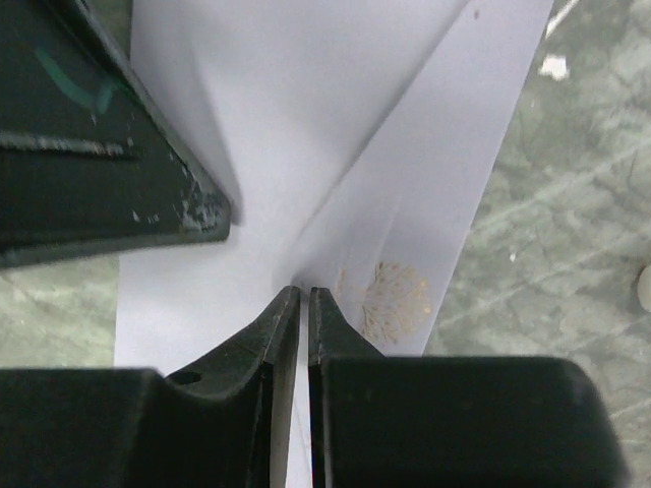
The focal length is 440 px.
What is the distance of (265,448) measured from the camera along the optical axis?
0.074 meters

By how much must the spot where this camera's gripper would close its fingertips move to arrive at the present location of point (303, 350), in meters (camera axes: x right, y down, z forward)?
(-0.001, 0.021, 0.012)

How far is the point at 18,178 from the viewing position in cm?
8.5

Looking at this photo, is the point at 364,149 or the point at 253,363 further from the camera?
the point at 364,149

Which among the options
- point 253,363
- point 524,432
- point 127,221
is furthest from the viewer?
point 127,221

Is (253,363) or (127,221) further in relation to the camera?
(127,221)

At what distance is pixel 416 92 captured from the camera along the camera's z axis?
12.8cm

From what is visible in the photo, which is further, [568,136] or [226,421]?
[568,136]

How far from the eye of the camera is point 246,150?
0.438ft

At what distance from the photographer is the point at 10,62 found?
0.082 meters

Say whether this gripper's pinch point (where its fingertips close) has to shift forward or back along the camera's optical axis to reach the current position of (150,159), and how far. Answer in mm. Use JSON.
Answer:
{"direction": "back", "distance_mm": 40}

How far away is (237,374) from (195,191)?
2.46 inches

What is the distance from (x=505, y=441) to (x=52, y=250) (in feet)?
0.298

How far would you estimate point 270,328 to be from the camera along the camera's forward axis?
10.4 cm

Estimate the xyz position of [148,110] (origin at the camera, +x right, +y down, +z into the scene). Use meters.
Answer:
(-0.043, -0.032, 0.106)

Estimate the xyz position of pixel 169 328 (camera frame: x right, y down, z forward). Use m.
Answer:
(-0.056, 0.030, 0.158)

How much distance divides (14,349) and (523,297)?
0.187 m

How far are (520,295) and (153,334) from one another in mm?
132

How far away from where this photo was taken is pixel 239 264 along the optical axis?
148mm

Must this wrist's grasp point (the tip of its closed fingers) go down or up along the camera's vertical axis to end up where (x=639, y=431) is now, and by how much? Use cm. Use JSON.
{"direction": "down", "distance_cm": 6.1}

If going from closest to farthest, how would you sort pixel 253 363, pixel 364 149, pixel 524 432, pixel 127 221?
pixel 524 432
pixel 253 363
pixel 127 221
pixel 364 149

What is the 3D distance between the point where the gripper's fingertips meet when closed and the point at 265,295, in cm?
1.4

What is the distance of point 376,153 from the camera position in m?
0.134

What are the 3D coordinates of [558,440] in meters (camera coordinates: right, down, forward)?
(0.016, 0.013, 0.030)

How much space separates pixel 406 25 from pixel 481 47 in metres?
0.022

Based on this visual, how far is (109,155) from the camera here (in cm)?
10.1
